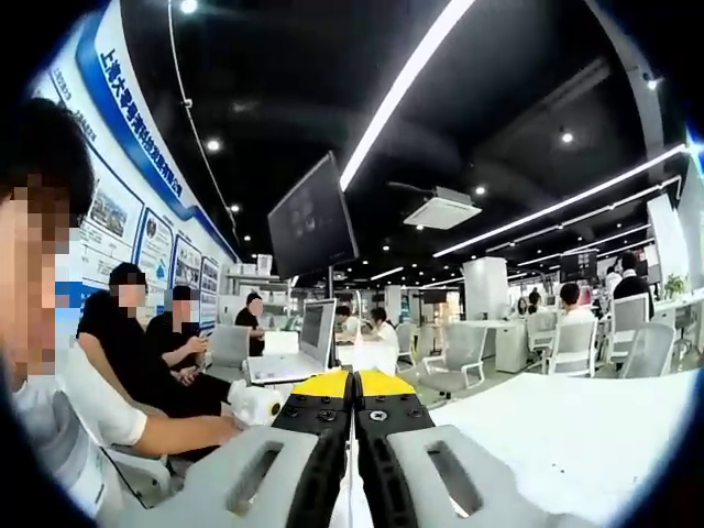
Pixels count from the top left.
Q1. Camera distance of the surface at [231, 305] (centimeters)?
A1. 406.4 cm

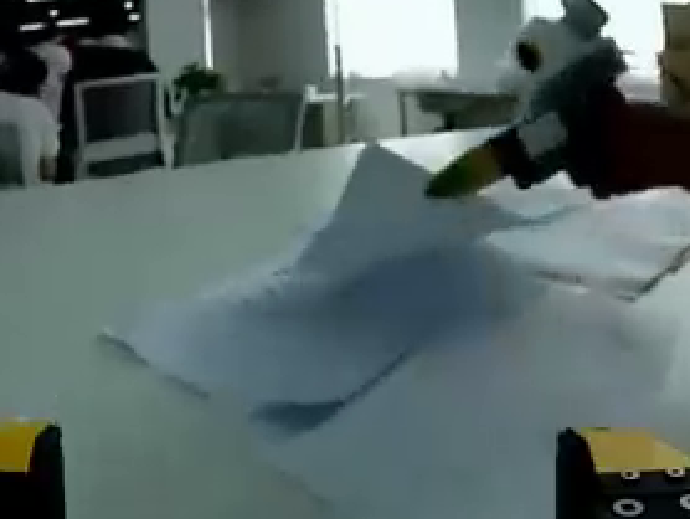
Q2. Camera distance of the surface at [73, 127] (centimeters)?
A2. 215.9 cm

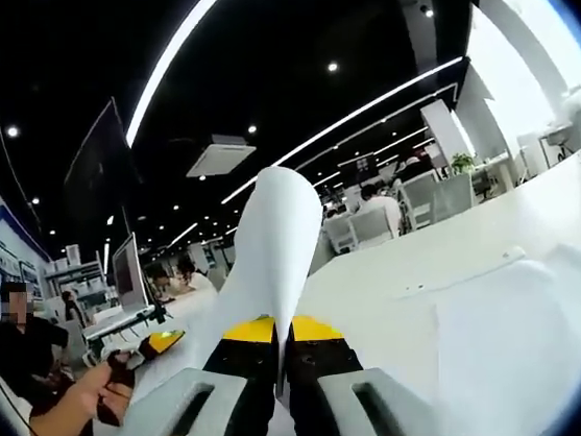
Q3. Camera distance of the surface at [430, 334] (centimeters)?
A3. 23.2 cm

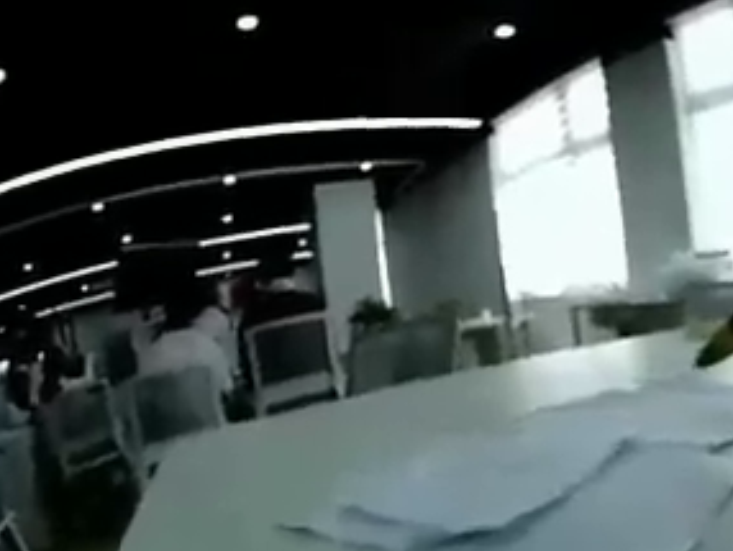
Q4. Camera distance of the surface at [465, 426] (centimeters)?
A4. 75.1 cm

